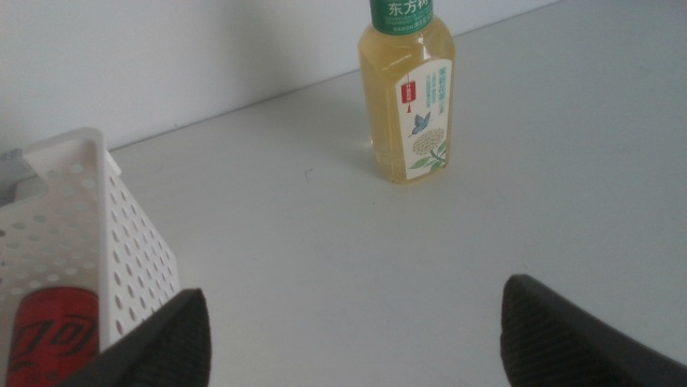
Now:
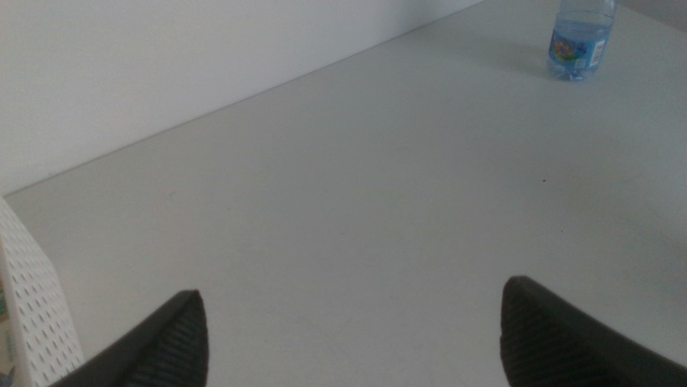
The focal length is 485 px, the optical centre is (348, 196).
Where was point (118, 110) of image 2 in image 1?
[261, 52]
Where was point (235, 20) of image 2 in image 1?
out of view
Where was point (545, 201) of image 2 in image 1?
out of view
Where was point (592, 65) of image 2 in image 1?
out of view
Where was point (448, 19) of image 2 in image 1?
out of view
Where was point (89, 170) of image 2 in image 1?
[222, 120]
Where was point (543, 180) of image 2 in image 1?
out of view
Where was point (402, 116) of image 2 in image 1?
[626, 98]
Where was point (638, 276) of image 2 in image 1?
out of view
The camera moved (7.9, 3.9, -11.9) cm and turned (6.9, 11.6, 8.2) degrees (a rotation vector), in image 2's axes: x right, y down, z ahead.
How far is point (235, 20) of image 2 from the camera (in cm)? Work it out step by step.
In image 1: out of view, so can't triangulate
Depth by eye ≈ 59.0 cm
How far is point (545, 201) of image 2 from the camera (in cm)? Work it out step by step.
In image 1: out of view, so can't triangulate
Depth by eye ≈ 49.5 cm
